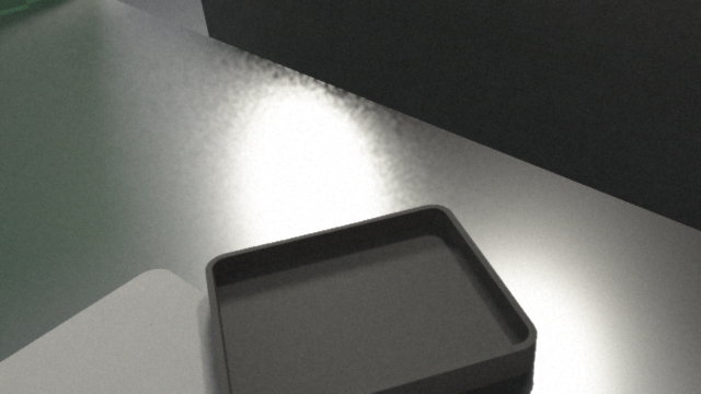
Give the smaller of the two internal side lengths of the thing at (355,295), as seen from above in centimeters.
11.5
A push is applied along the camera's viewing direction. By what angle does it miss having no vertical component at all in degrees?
34
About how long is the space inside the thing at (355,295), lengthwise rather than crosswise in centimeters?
13.8
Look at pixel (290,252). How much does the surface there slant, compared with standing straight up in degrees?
0
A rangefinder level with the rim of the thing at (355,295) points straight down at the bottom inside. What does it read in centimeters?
1.3
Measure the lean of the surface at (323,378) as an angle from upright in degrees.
90
